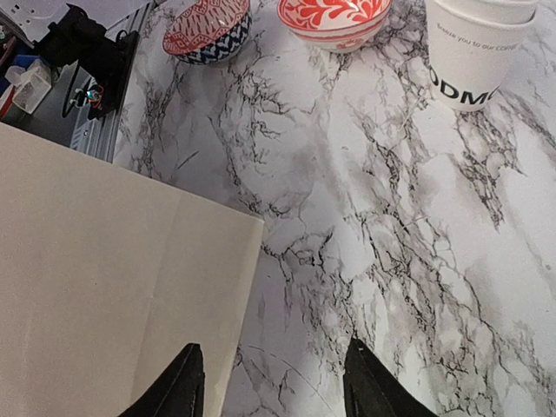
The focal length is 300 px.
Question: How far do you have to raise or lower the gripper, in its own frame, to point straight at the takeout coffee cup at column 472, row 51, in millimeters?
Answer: up 115 millimeters

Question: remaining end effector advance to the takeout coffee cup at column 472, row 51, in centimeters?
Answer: 12.0 centimeters

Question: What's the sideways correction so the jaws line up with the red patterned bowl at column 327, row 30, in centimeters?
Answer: right 4.8 centimeters

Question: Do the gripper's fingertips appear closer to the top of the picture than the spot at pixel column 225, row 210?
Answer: no

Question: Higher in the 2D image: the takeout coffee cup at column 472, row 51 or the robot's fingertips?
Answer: the takeout coffee cup at column 472, row 51

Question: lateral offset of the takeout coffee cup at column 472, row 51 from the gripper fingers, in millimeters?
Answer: right 135 millimeters

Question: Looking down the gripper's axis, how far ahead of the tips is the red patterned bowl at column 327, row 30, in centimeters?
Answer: 20.6 centimeters

